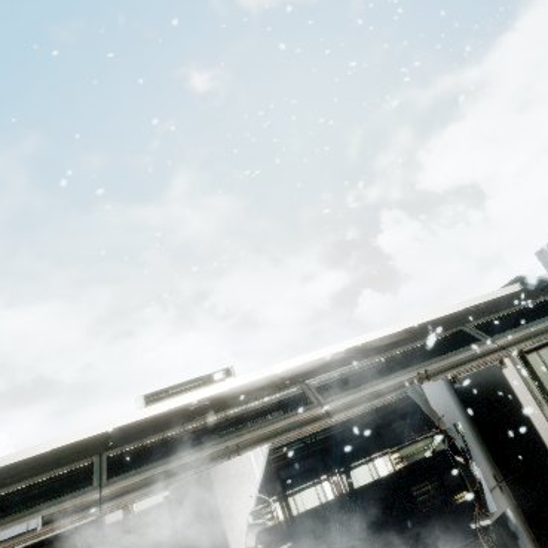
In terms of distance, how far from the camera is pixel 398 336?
11.3m

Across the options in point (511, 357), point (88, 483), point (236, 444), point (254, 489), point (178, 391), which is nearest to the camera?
point (254, 489)

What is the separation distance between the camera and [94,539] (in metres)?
6.46

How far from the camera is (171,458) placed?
7626 millimetres

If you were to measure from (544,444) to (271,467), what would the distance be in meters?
8.06

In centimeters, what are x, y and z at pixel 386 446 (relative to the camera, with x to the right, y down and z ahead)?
(362, 546, 1583)

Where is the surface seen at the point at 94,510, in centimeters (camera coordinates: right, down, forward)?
(-248, 324, 691)

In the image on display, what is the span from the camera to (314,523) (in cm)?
1460

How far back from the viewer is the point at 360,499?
15.1 meters

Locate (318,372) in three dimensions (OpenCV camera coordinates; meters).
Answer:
(0.95, 2.06, 10.36)

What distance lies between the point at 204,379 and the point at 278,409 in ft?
7.21

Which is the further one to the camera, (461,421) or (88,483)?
(88,483)

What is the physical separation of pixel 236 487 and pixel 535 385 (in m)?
5.42

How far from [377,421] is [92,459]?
9540 mm

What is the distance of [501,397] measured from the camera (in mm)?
8250

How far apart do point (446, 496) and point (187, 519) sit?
34.0 feet

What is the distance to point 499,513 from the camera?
22.5 ft

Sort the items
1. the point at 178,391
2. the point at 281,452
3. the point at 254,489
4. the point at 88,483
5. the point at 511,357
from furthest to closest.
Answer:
the point at 281,452
the point at 178,391
the point at 88,483
the point at 511,357
the point at 254,489

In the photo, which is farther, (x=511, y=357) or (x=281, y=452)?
(x=281, y=452)

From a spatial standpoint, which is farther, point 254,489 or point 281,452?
point 281,452

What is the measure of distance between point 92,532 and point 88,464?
1.93 meters

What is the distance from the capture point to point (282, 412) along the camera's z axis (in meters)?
12.9

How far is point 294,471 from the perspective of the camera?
595 inches
